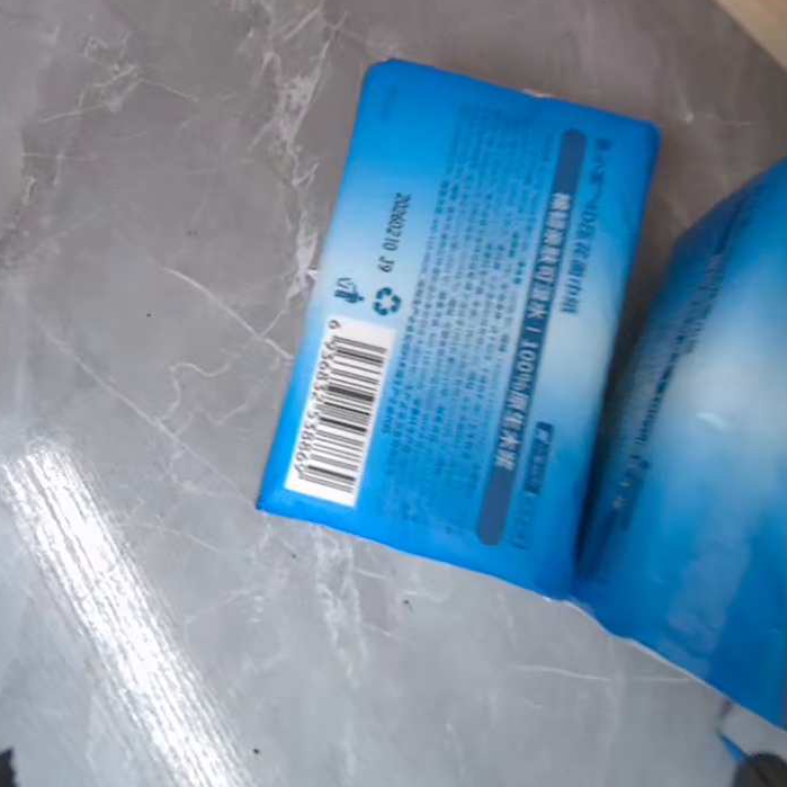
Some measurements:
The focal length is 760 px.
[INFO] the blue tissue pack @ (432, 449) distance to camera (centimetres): 20.2
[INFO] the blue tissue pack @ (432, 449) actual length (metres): 0.126
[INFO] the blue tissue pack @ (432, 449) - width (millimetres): 84
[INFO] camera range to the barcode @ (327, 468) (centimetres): 20.4
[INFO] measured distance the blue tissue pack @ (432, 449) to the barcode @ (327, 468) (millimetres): 29
